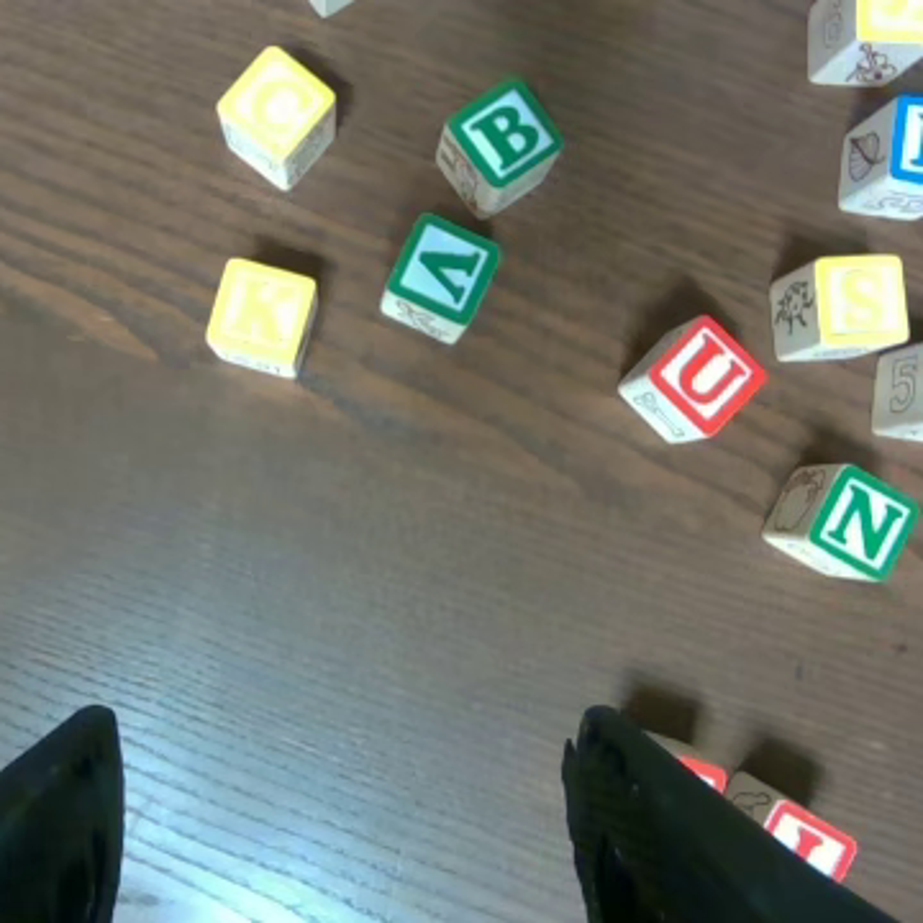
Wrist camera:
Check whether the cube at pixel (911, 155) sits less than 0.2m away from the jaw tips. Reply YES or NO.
NO

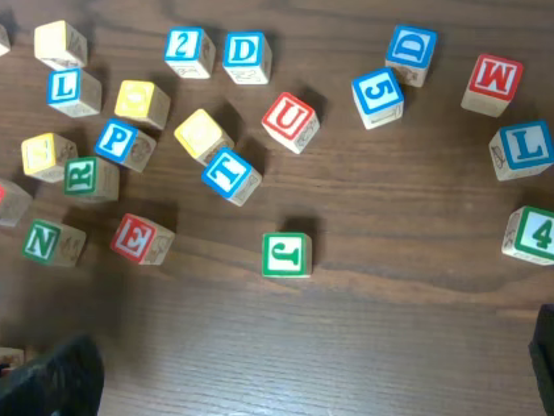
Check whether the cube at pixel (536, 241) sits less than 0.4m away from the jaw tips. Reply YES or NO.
YES

